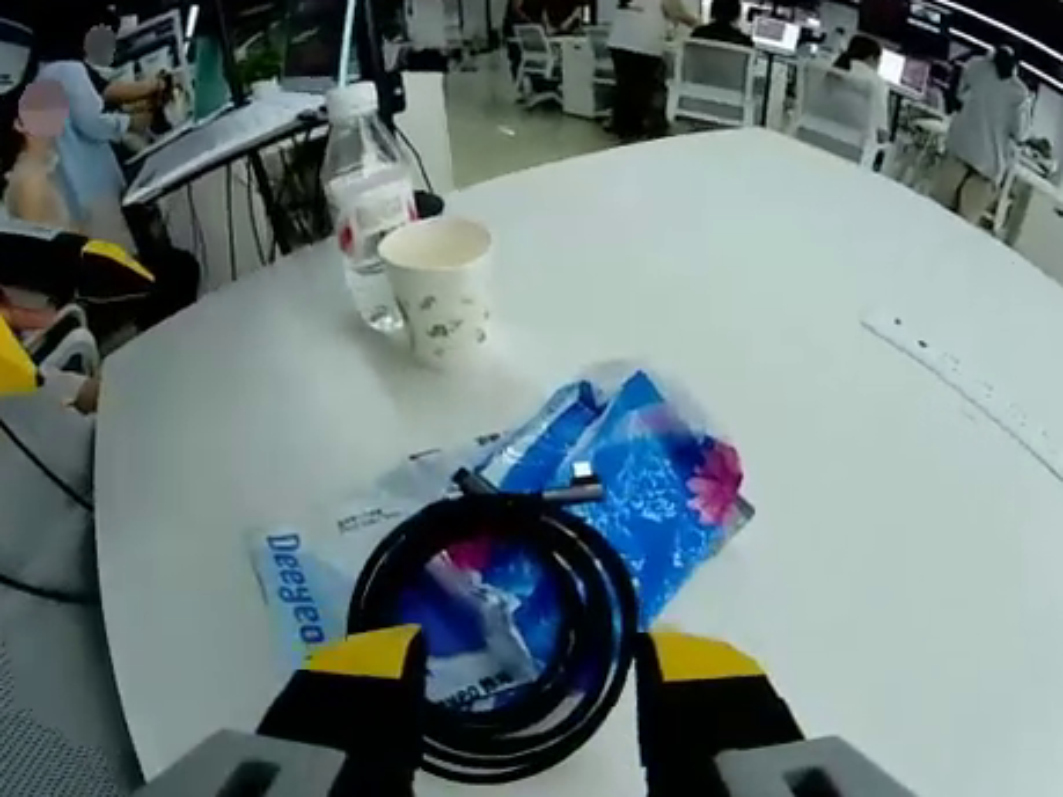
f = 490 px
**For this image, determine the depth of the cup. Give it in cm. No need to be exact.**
26

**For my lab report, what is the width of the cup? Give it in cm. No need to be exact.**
6

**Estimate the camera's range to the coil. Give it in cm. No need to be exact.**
16

